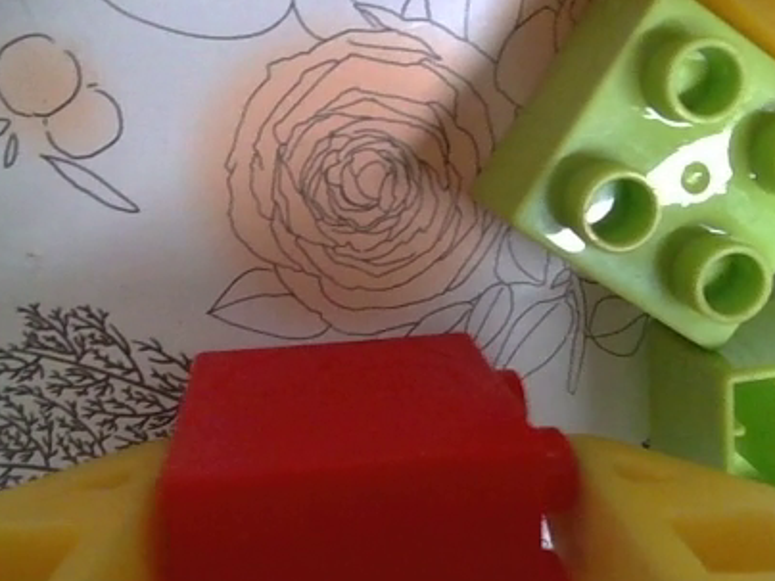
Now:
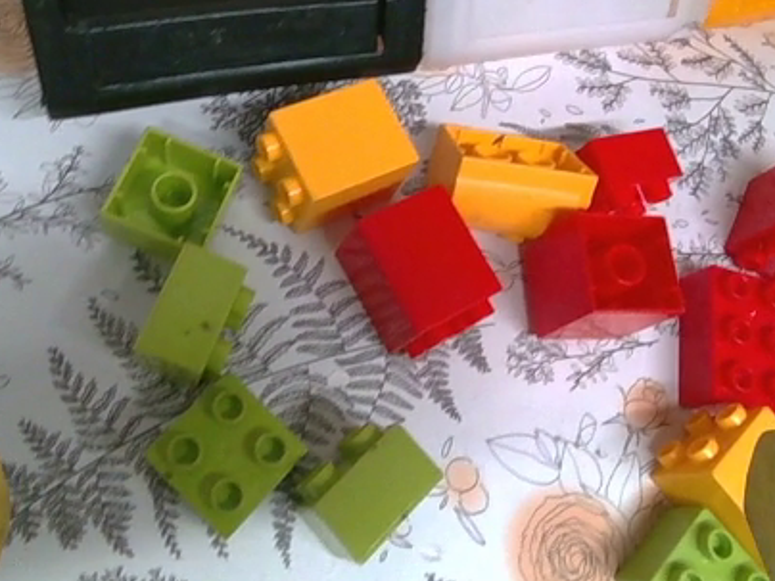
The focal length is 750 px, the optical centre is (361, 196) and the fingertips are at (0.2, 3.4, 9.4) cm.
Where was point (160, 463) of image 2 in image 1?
out of view
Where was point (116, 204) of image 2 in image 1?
out of view
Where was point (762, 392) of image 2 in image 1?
out of view
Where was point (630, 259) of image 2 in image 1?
out of view
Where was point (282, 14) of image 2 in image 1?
out of view
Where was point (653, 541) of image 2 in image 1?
[559, 79]
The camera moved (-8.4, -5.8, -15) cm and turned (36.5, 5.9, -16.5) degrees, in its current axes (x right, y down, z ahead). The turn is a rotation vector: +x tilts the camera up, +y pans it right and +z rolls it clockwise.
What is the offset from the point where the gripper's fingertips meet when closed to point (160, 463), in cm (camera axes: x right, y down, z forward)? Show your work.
In image 1: out of view, so can't triangulate
Depth ≈ 19.6 cm
Right of the camera = (x − centre x) × depth ÷ focal length = (160 − 361) × 19.6 ÷ 750 = -5.3 cm
Down from the camera = (y − centre y) × depth ÷ focal length = (463 − 196) × 19.6 ÷ 750 = 7.0 cm
From the fingertips = (right, down, depth) − fingertips = (-5.3, 7.0, 19.6) − (0.2, 3.4, 9.4) = (-5.5, 3.6, 10.2) cm
Would closing now pinch that exact spot? no
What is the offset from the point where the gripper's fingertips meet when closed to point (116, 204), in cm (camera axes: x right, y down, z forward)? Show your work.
In image 1: out of view, so can't triangulate
Depth ≈ 21.8 cm
Right of the camera = (x − centre x) × depth ÷ focal length = (116 − 361) × 21.8 ÷ 750 = -7.1 cm
Down from the camera = (y − centre y) × depth ÷ focal length = (204 − 196) × 21.8 ÷ 750 = 0.2 cm
From the fingertips = (right, down, depth) − fingertips = (-7.1, 0.2, 21.8) − (0.2, 3.4, 9.4) = (-7.3, -3.2, 12.4) cm
Would closing now pinch that exact spot? no
